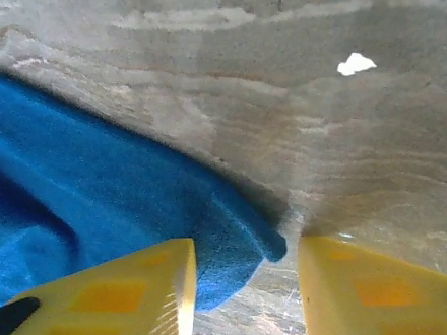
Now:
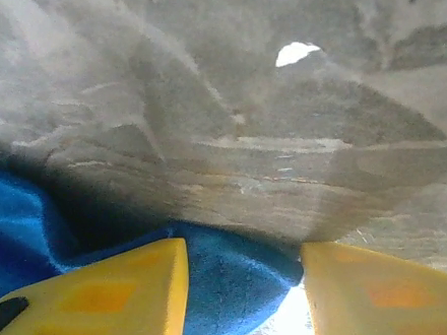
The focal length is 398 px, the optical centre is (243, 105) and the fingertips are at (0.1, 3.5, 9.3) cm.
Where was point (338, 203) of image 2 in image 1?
[263, 107]
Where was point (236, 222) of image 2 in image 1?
[172, 139]
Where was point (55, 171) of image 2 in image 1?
[5, 73]
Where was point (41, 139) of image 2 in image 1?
out of view
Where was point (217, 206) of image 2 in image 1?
[150, 116]
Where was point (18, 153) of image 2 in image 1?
out of view
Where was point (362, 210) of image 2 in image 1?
[289, 117]
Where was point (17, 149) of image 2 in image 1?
out of view
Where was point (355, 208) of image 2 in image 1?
[281, 114]
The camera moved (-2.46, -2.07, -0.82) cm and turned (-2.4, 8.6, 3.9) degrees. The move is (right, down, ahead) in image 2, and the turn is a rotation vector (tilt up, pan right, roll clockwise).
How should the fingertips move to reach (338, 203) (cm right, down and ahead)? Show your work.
Same point in image 1: (263, 107)
Lens distortion: small
Corrected for the turn = (263, 107) rotated by (2.4, -8.6, -3.9) degrees = (203, 91)
Shift in x = 203 − 338 = -135 px
Pixels from centre = 203 − 243 = -40 px
Depth = (focal length × move right − pixels from centre × move ahead) / shift = (398 × (-2.46) − (-40) × (-0.82)) / (-135) = (-979.08 − 32.8) / (-135) = -1011.88 / (-135) = 7.5 cm
Right of the camera = (x − centre x) × depth / focal length = (338 − 243) × 7.5 / 398 = 1.8 cm
Down from the camera = (y − centre y) × depth / focal length = (203 − 105) × 7.5 / 398 = 1.8 cm
Offset = (right, down, depth) − fingertips = (1.8, 1.8, 7.5) − (0.1, 3.5, 9.3) = (1.7, -1.7, -1.8) cm
If I closed now, would that point be between the fingertips? no
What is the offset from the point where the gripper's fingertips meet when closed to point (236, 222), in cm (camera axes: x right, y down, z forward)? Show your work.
Same point in image 1: (172, 139)
Lens distortion: small
Corrected for the turn = (172, 139) rotated by (2.4, -8.6, -3.9) degrees = (111, 130)
Shift in x = 111 − 236 = -125 px
Pixels from centre = 111 − 243 = -132 px
Depth = (focal length × move right − pixels from centre × move ahead) / shift = (398 × (-2.46) − (-132) × (-0.82)) / (-125) = (-979.08 − 108.24) / (-125) = -1087.32 / (-125) = 8.7 cm
Right of the camera = (x − centre x) × depth / focal length = (236 − 243) × 8.7 / 398 = -0.2 cm
Down from the camera = (y − centre y) × depth / focal length = (222 − 105) × 8.7 / 398 = 2.6 cm
Offset = (right, down, depth) − fingertips = (-0.2, 2.6, 8.7) − (0.1, 3.5, 9.3) = (-0.3, -0.9, -0.6) cm
If I closed now, would that point be between the fingertips? maybe
